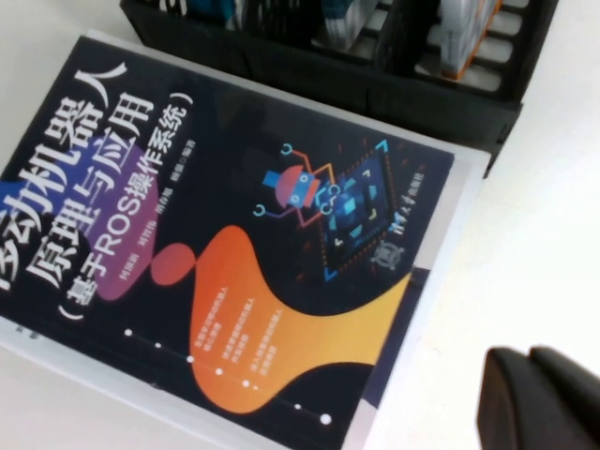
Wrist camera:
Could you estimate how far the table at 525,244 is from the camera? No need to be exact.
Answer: 0.38 m
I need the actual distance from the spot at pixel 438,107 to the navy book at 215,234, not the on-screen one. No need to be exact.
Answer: 0.15 m
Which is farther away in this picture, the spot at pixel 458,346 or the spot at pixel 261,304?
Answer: the spot at pixel 458,346
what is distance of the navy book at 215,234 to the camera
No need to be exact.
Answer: 0.31 m
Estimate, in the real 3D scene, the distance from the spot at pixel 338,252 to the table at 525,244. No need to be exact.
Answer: 0.15 m
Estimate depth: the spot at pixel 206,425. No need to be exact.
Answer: 0.32 m
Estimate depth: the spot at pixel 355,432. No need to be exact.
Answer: 0.31 m
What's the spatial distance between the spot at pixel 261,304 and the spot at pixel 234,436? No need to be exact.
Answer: 0.08 m
